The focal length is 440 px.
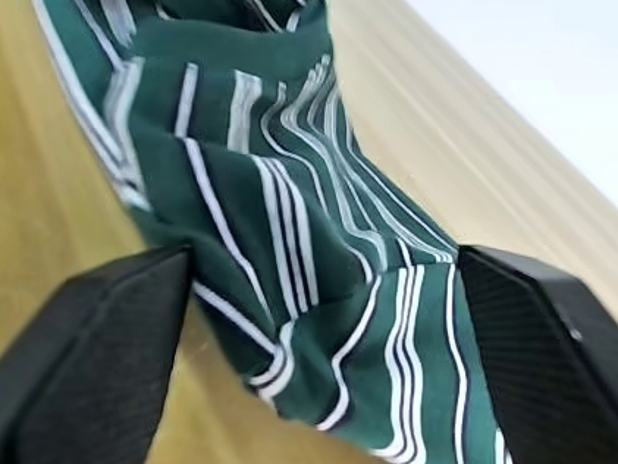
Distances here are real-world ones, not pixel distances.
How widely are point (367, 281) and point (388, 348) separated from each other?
0.022 meters

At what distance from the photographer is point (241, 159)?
0.368 ft

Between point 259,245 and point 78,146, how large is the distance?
0.101 meters

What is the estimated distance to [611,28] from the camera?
469 mm

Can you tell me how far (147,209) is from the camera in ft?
0.338

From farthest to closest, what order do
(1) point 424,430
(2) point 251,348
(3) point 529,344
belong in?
(1) point 424,430
(2) point 251,348
(3) point 529,344

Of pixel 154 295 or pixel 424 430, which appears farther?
pixel 424 430

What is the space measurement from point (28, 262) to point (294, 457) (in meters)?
0.105

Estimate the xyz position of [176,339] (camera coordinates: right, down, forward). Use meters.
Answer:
(-0.026, 0.021, 0.087)

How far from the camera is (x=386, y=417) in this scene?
0.128 m

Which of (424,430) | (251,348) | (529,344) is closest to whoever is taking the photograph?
(529,344)

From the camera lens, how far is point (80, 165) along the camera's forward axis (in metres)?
0.164

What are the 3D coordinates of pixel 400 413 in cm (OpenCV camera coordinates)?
(2.6, 5.3, 13.2)

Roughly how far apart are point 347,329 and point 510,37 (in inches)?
20.67

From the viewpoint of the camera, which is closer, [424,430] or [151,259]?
[151,259]

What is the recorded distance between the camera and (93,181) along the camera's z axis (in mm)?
164

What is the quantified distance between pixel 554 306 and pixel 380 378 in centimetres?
7.5

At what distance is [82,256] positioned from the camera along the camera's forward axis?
14.6 centimetres

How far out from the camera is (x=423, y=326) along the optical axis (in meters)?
0.156

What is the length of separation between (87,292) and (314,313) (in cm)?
6.7

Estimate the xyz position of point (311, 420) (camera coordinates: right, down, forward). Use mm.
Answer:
(1, 47, 112)

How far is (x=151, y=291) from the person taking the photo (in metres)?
0.077

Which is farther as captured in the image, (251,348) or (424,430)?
(424,430)
